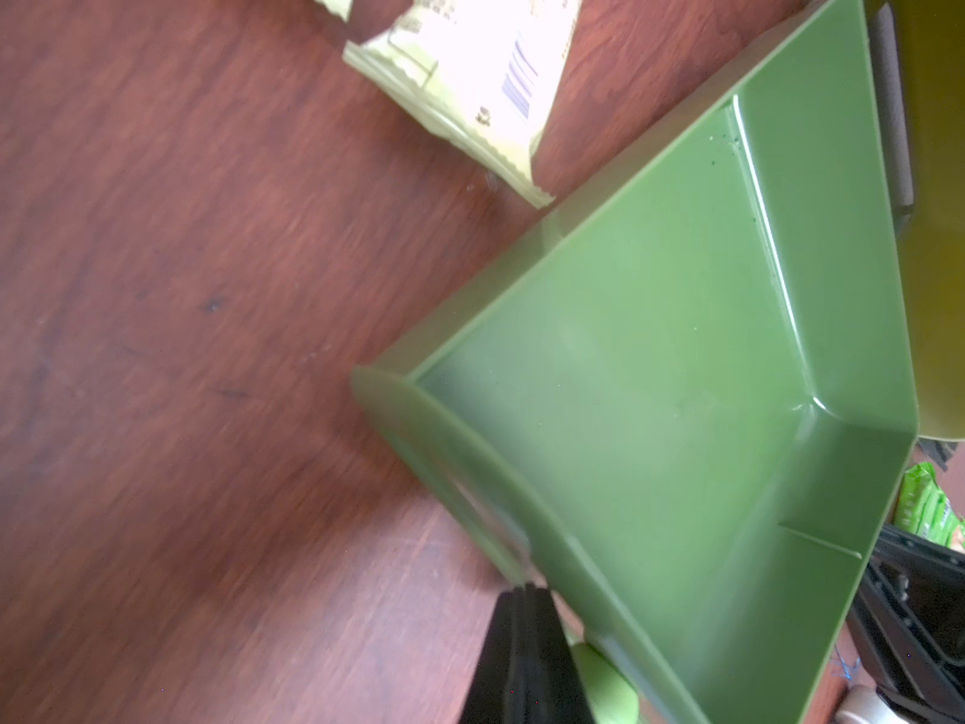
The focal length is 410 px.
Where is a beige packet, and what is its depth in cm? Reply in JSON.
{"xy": [468, 61], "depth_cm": 9.2}
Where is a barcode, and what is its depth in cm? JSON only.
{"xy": [520, 71], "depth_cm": 10.0}
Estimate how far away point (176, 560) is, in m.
0.087
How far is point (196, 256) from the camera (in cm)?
8.4
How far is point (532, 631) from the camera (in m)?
0.076
